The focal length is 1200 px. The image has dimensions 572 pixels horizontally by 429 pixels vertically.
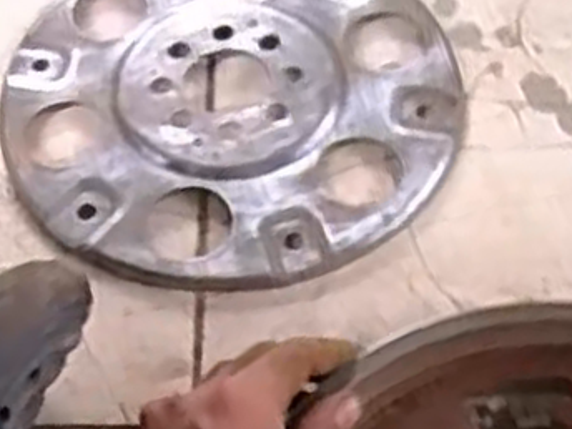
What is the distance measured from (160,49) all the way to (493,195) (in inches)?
8.61

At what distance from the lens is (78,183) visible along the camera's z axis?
675 mm

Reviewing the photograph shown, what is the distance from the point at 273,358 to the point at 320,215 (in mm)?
146

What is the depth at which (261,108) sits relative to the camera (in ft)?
2.290

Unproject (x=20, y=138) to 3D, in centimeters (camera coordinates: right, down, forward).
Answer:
(-15.7, -4.5, 70.2)

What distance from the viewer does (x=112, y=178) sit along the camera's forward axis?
676 mm

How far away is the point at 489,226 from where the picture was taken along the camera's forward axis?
0.654 m

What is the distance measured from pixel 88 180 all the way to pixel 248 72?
119mm

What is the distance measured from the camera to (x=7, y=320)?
515mm

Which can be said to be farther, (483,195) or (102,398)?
(483,195)

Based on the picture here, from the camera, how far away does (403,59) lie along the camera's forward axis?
724 millimetres

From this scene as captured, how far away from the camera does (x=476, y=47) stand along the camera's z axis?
2.402 feet

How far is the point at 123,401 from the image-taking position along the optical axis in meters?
0.604

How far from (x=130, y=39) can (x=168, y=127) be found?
77 mm

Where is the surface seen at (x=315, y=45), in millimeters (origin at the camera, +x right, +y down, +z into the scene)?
(17, -102, 727)

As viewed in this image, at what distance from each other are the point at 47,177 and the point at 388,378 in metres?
0.240

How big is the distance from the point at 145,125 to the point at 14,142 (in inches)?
3.12

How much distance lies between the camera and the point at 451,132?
69.1 centimetres

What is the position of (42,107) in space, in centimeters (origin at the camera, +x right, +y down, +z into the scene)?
(-14.7, -6.5, 71.5)
